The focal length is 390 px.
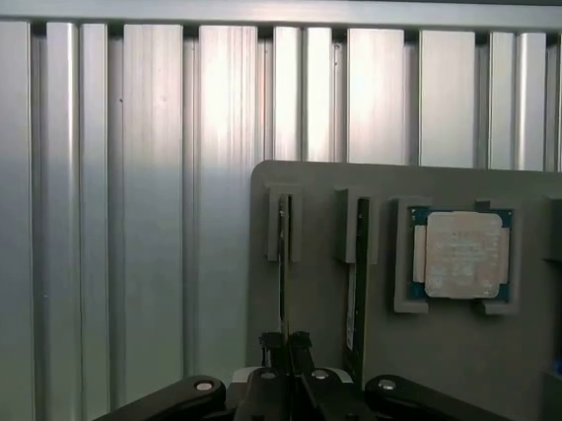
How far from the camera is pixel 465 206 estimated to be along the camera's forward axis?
0.209 m

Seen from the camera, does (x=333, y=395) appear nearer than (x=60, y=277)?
Yes

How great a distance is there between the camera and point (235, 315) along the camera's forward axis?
205mm

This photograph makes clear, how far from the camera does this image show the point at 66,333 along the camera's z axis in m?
0.201

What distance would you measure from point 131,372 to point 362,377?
0.396 ft

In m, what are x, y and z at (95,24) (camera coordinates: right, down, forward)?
(-0.099, -0.099, 0.205)

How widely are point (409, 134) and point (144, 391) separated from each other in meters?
0.201

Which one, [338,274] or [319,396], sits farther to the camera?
[338,274]

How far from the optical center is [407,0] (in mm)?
218

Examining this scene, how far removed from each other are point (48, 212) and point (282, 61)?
149mm

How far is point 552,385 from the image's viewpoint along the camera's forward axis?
0.666ft

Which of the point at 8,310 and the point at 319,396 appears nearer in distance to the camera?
the point at 319,396

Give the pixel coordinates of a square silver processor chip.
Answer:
[461, 254]

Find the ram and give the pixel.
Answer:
(284, 267)

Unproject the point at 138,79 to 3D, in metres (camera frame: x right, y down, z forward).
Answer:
(-0.076, -0.070, 0.206)

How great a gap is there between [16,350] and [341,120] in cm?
21.4

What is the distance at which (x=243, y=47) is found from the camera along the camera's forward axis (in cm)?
21.1

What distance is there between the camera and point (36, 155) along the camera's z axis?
0.202 metres

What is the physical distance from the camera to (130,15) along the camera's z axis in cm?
20.6
